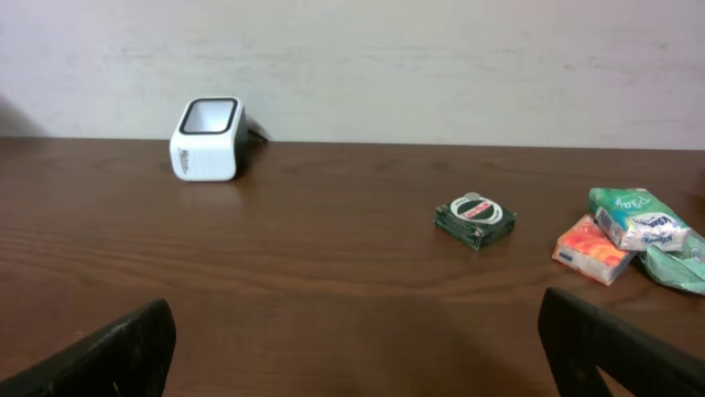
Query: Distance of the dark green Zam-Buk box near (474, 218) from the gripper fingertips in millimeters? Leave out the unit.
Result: 319
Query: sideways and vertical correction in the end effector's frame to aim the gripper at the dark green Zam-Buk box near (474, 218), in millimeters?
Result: right 132, down 110
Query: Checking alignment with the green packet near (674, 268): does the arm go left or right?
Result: right
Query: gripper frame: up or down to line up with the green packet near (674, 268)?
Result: down
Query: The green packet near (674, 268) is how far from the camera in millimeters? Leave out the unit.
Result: 316
